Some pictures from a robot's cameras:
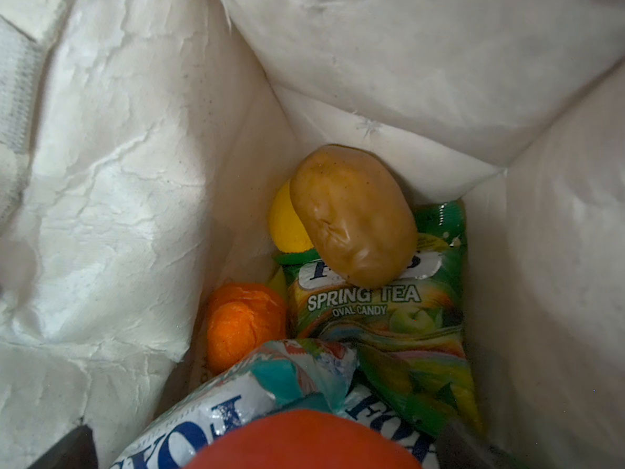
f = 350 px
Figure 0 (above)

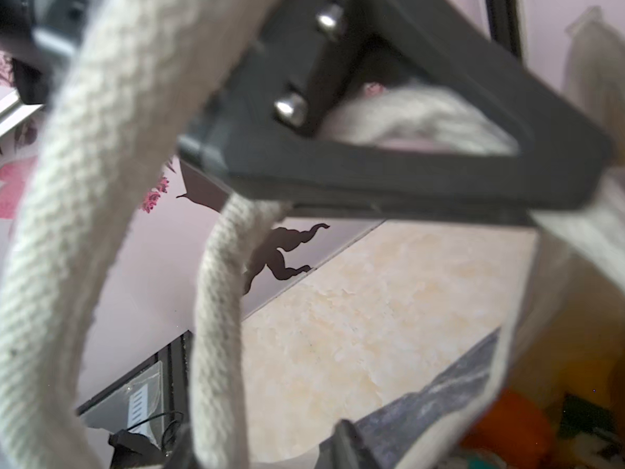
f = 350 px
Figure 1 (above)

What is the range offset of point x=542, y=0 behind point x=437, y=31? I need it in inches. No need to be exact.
Point x=542, y=0 is farther by 20 in.
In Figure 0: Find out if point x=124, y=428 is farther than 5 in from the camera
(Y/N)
Y
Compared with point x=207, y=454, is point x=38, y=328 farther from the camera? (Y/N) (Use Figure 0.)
Y
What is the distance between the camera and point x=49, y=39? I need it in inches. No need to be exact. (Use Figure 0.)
Close to 4 in.
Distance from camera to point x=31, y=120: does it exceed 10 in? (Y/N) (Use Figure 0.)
N
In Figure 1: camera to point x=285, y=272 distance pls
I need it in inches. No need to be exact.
Roughly 27 in from the viewpoint.
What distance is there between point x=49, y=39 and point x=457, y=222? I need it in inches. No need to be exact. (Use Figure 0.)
Roughly 9 in.
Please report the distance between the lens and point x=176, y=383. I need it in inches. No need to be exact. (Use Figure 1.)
22 in.
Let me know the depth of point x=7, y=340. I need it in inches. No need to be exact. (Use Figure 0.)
I'd say 5 in.
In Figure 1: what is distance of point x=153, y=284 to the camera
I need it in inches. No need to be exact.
Its depth is about 23 in.
